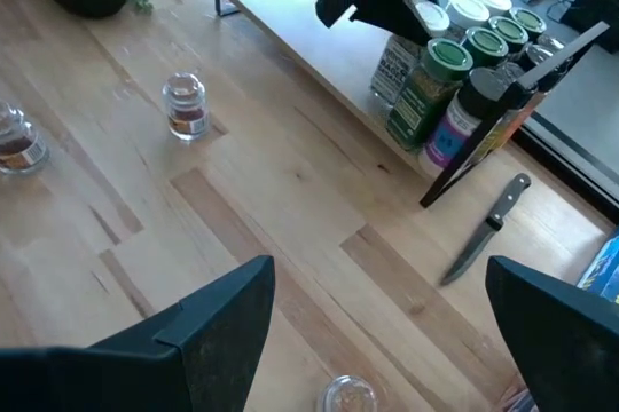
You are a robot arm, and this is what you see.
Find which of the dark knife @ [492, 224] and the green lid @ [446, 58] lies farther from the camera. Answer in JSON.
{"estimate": "dark knife"}

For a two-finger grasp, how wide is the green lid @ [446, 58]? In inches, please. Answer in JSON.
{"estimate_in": 1.5}

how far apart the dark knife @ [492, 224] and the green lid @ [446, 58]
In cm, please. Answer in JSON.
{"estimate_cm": 20.0}

